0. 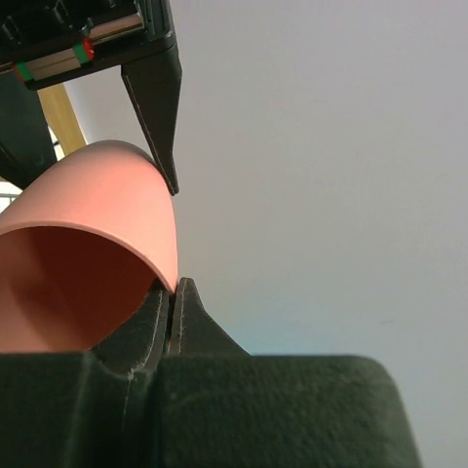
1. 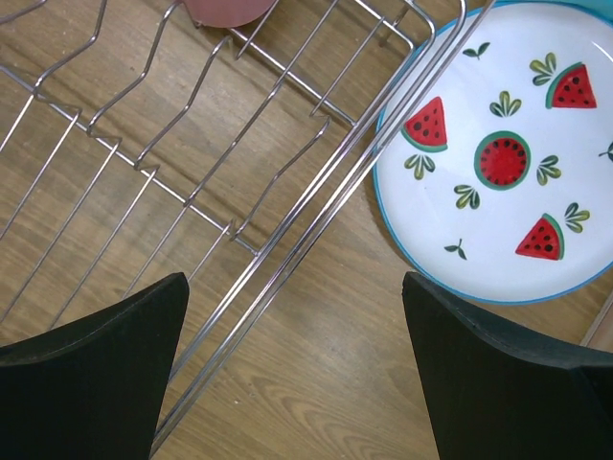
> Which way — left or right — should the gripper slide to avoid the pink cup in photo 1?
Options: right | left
right
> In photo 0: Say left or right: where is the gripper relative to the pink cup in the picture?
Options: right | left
right
